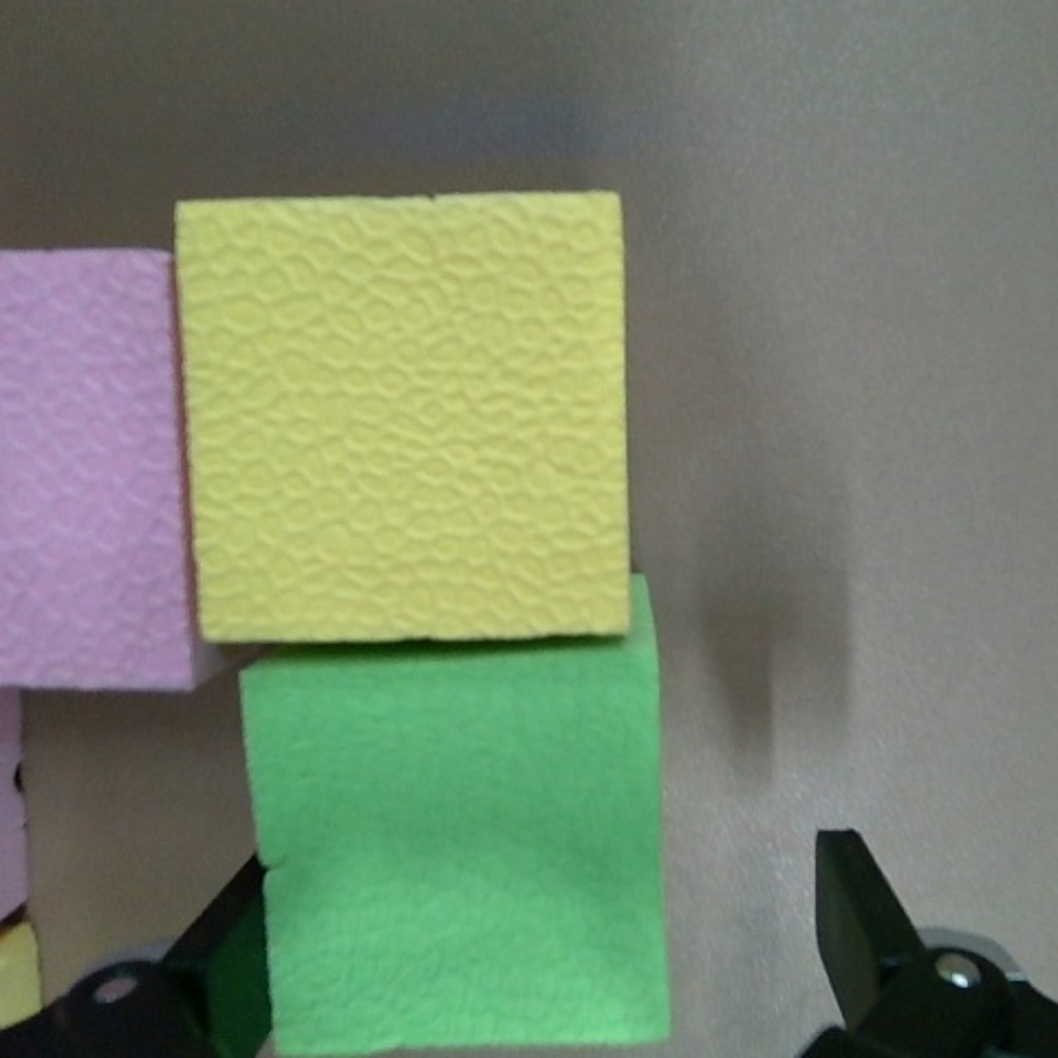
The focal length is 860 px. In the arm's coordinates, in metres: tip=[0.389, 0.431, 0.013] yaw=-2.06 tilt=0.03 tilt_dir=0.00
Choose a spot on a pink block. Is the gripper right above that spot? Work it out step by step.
Pink block: pixel (51, 556)
Where the gripper would land: (566, 843)
Error right in the image ≈ -0.066 m
Error up in the image ≈ 0.061 m
Image right, in the arm's axes = (cos(yaw), sin(yaw)) = (cos(-2.06), sin(-2.06)) = (-0.470, -0.883)
Image up, in the arm's axes = (-sin(yaw), cos(yaw)) = (0.883, -0.470)
Move = error right * image right + error up * image up = -0.066 * (-0.470, -0.883) + 0.061 * (0.883, -0.470) = (0.085, 0.030) m
New position = tip + move = (0.389, 0.431) + (0.085, 0.030) = (0.474, 0.461) m
Distance to move = sqrt(0.085^2 + 0.030^2) = 0.090 m
Lined up (within 0.02 m)? 0.090 >= 0.02, so no
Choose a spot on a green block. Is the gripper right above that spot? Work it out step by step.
Green block: pixel (457, 799)
Where the gripper would land: (566, 843)
Error right in the image ≈ -0.012 m
Error up in the image ≈ 0.027 m
Image right, in the arm's axes = (cos(yaw), sin(yaw)) = (cos(-2.06), sin(-2.06)) = (-0.470, -0.883)
Image up, in the arm's axes = (-sin(yaw), cos(yaw)) = (0.883, -0.470)
Move = error right * image right + error up * image up = -0.012 * (-0.470, -0.883) + 0.027 * (0.883, -0.470) = (0.029, -0.002) m
New position = tip + move = (0.389, 0.431) + (0.029, -0.002) = (0.418, 0.429) m
Distance to move = sqrt(0.029^2 + (-0.002)^2) = 0.029 m
Lined up (within 0.02 m)? 0.029 >= 0.02, so no
